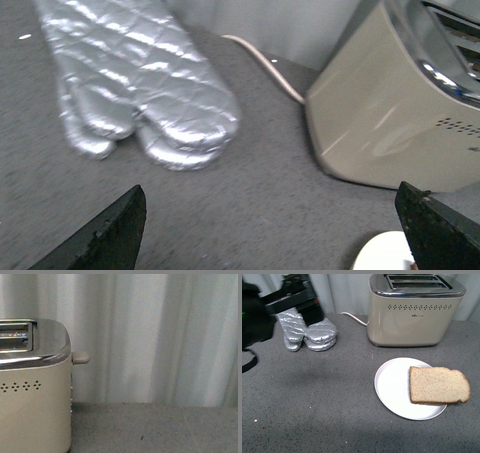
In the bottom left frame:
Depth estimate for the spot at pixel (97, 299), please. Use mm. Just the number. 617
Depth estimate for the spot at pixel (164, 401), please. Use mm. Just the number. 716
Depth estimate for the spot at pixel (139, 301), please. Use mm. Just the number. 614
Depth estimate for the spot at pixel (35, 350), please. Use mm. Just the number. 421
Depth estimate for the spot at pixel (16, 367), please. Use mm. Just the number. 400
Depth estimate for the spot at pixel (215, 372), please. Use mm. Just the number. 665
